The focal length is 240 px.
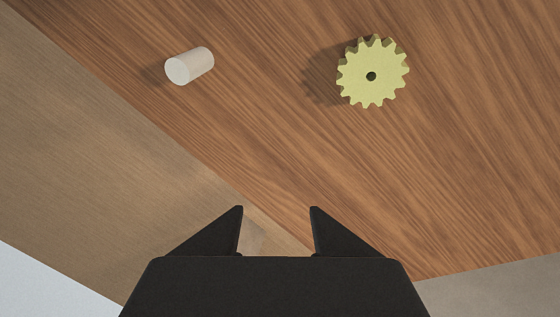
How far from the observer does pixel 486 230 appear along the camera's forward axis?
0.27 meters

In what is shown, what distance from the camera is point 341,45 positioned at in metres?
0.20

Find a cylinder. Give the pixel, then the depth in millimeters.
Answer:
(189, 65), 191 millimeters

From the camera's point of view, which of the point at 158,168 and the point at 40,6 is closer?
the point at 40,6

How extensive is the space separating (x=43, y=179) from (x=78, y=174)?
443 millimetres

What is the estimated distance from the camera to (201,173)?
138.8 centimetres

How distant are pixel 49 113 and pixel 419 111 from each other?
191.4 centimetres

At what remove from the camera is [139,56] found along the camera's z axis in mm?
243

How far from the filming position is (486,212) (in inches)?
10.05

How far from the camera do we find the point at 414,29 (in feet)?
0.58

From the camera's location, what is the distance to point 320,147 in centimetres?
25.6

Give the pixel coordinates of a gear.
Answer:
(375, 63)

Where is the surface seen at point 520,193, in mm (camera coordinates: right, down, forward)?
(237, 34, 233)

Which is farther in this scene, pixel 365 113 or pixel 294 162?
pixel 294 162

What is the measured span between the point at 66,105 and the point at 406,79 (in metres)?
1.74

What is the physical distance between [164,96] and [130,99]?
4.8 cm

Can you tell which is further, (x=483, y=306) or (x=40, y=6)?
(x=483, y=306)

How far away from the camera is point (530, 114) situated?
0.629ft

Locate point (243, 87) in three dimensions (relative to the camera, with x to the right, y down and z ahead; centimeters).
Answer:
(-3.7, -7.1, 23.6)
